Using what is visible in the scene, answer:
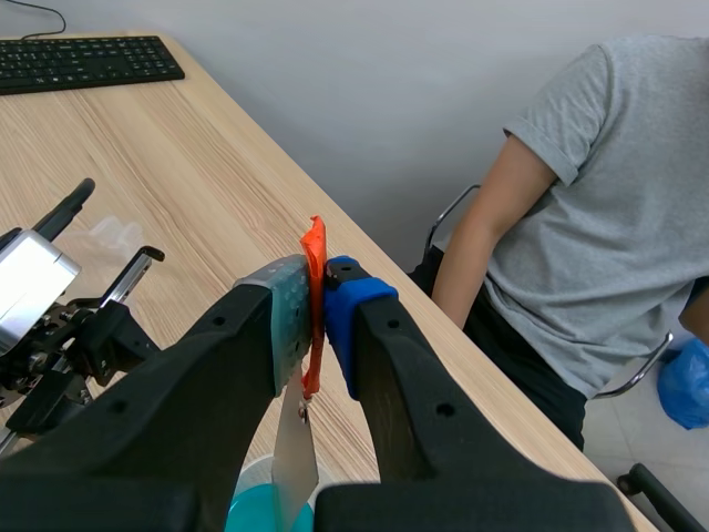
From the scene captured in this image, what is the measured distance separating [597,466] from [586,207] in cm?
102.7

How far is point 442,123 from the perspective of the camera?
927 mm

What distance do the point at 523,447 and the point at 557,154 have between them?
44.1cm

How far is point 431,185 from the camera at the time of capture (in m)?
1.048

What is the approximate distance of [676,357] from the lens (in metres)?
1.579

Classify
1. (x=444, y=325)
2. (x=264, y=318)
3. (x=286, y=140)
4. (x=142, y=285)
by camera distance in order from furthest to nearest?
1. (x=286, y=140)
2. (x=444, y=325)
3. (x=142, y=285)
4. (x=264, y=318)

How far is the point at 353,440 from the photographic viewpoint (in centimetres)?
43.0

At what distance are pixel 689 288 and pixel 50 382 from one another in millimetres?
919

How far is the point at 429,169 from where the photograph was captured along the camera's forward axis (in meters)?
1.013

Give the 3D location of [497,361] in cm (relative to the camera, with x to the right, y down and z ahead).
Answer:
(23.9, 17.2, 75.6)

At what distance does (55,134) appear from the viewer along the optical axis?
22.41 inches

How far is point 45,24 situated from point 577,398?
118.6cm

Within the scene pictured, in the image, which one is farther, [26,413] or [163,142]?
[163,142]

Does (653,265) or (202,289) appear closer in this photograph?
(202,289)

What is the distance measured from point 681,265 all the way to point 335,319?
2.523 feet

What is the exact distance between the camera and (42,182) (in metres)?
0.516

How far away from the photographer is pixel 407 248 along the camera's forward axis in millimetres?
1209

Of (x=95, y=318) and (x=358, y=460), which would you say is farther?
(x=358, y=460)

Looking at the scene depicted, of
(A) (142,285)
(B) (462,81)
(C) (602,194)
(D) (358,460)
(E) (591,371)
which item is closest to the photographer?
(D) (358,460)

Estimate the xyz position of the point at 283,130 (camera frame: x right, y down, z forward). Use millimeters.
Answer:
(-171, -292, 948)

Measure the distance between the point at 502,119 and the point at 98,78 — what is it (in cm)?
74.7

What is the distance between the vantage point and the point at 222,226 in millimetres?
554

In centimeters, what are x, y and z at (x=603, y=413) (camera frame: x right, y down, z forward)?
(82.1, 51.0, 145.5)
